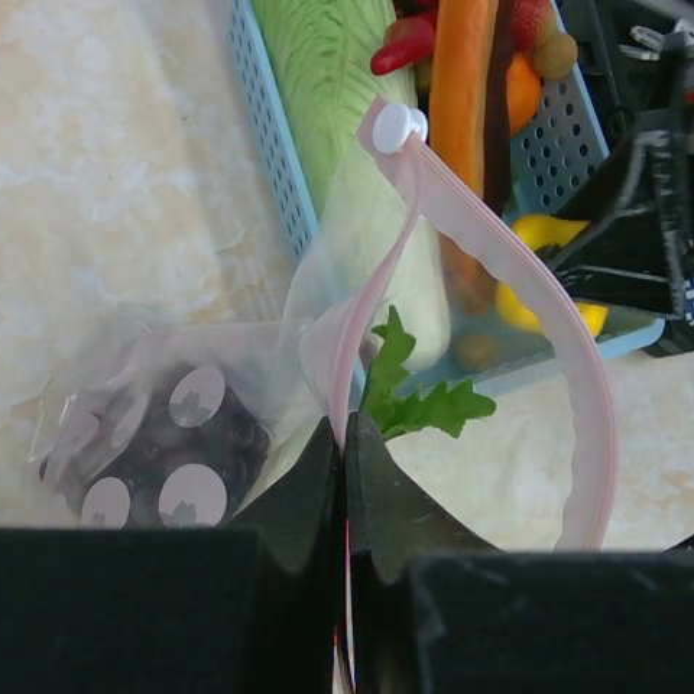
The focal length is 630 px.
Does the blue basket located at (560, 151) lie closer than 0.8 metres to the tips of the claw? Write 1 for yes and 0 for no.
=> 1
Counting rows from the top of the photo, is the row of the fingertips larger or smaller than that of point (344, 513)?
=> smaller
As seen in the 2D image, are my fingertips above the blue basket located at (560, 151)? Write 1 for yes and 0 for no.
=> 0
